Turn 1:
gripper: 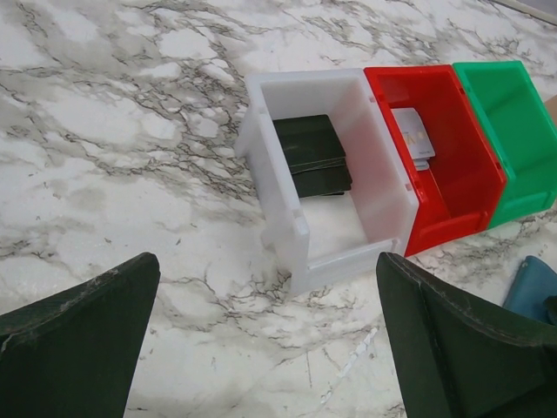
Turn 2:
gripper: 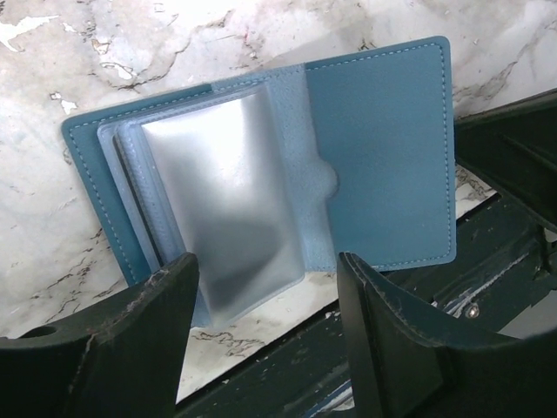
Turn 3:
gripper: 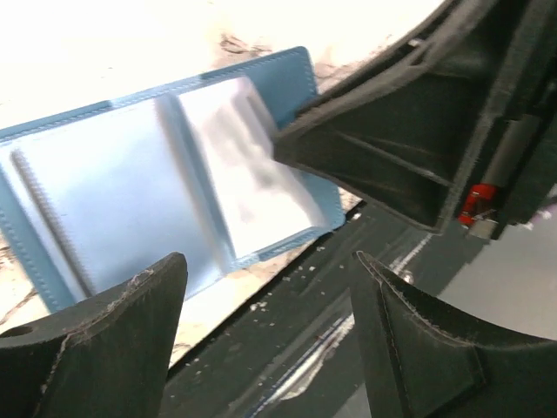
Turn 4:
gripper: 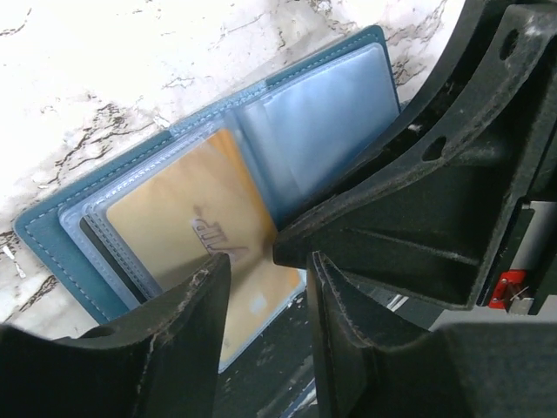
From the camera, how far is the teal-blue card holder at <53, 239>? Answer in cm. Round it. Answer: 12 cm.
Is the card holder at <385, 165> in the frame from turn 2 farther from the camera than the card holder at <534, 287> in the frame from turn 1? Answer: No.
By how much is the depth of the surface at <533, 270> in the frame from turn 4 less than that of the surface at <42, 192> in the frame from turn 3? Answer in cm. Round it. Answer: 3 cm.
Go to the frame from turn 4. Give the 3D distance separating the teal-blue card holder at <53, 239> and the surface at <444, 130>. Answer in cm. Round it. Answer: 13 cm.
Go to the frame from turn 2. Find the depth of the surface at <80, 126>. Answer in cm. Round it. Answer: 14 cm.
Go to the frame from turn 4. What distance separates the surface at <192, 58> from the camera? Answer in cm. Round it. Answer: 14 cm.
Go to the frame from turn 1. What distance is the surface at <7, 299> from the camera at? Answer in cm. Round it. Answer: 27 cm.
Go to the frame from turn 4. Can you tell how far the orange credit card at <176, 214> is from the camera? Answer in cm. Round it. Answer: 14 cm.
